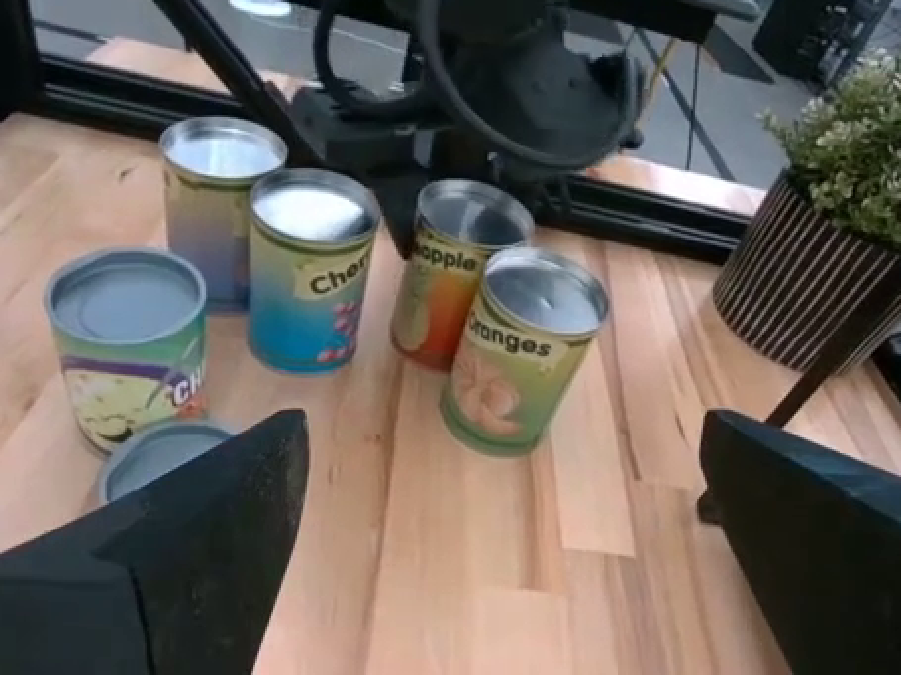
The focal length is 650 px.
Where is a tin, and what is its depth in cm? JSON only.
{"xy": [311, 208], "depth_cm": 33.8}
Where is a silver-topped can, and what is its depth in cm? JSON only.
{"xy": [224, 151], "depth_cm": 35.6}
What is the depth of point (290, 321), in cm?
35.2
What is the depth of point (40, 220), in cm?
42.5
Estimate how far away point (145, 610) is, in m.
0.060
